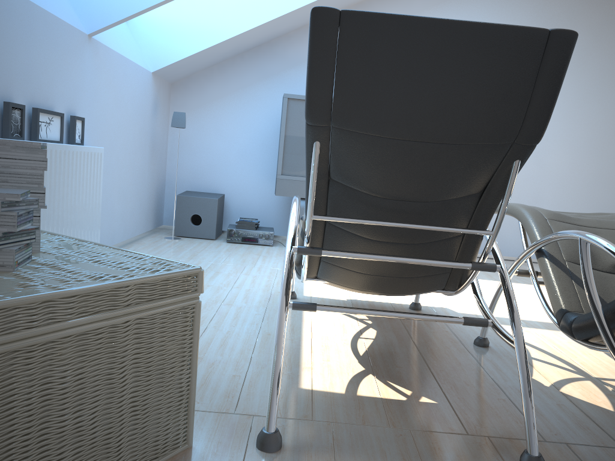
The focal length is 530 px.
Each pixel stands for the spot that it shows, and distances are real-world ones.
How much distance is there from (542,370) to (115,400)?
6.15 ft

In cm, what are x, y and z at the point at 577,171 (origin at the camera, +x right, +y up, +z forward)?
(281, 62, 555)

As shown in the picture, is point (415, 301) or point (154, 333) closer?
point (154, 333)

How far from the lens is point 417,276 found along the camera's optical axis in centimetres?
208

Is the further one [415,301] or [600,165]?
[600,165]

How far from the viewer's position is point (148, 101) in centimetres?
477

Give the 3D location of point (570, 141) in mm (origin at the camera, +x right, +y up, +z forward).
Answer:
(2726, 917, 5514)

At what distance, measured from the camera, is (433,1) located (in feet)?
17.6

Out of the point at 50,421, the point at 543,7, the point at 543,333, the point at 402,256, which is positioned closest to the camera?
the point at 50,421

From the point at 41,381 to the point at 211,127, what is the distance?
4682 millimetres

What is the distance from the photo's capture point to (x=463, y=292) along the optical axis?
151 inches

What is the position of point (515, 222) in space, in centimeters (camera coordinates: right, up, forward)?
(220, 8, 562)

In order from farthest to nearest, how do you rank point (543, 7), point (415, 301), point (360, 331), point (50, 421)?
point (543, 7)
point (415, 301)
point (360, 331)
point (50, 421)

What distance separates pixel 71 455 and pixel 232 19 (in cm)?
428

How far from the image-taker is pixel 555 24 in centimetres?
537

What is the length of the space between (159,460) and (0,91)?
78.7 inches

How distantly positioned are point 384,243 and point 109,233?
110 inches

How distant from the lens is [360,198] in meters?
1.84

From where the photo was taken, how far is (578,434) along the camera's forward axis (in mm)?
1775

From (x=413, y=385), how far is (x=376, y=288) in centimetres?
40

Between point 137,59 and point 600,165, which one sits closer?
point 137,59

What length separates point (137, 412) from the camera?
4.24 ft

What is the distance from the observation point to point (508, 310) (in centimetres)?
177
